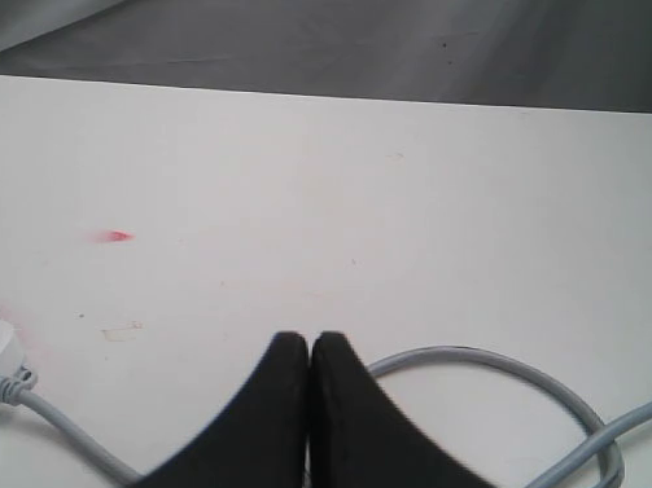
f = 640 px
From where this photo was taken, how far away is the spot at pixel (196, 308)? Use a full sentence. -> The spot at pixel (196, 308) sits 39.8 centimeters from the camera.
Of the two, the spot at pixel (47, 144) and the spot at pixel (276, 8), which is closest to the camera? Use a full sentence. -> When the spot at pixel (47, 144) and the spot at pixel (276, 8) are compared by distance to the camera, the closer is the spot at pixel (47, 144).
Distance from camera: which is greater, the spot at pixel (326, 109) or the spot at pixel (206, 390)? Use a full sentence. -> Out of the spot at pixel (326, 109) and the spot at pixel (206, 390), the one further from the camera is the spot at pixel (326, 109).
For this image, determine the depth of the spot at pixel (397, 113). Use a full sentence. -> In camera coordinates, the spot at pixel (397, 113) has a depth of 65.1 centimeters.
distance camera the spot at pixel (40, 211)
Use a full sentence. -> The depth of the spot at pixel (40, 211) is 48.1 centimeters.
